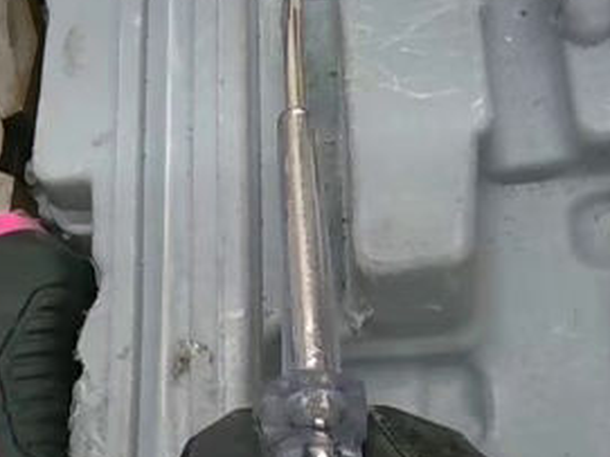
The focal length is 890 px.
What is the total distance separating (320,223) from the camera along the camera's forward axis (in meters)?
0.115

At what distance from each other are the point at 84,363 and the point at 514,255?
60mm

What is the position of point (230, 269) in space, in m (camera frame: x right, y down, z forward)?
(-0.010, 0.005, 0.116)

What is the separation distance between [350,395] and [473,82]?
5.3 centimetres

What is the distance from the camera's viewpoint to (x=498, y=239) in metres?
0.125

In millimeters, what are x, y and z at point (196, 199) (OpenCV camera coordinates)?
(-15, -4, 121)

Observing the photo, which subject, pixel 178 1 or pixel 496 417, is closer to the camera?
pixel 496 417

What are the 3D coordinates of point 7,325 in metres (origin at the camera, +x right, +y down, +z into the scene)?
(-0.039, 0.013, 0.114)

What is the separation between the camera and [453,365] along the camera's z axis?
0.384 ft

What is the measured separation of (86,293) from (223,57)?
0.128 feet

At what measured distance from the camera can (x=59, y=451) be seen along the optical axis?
10.9cm

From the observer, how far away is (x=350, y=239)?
121mm

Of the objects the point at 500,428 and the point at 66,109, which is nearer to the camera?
the point at 500,428

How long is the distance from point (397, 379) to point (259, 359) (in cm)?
1.9

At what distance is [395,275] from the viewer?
0.117m

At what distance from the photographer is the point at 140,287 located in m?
0.118

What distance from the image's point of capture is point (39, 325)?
11.5 centimetres

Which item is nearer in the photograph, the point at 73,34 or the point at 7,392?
the point at 7,392

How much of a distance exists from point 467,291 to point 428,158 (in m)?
0.019

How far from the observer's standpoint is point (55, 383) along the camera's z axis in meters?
0.113

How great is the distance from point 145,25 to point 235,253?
0.042 meters
